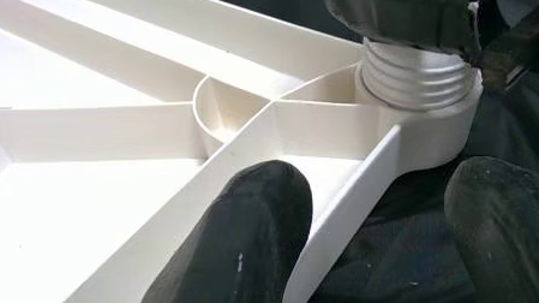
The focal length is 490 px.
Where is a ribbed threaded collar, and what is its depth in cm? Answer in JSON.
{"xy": [419, 81], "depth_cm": 18.8}
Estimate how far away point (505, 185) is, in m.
0.079
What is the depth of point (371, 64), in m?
0.195
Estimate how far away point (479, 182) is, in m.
0.087
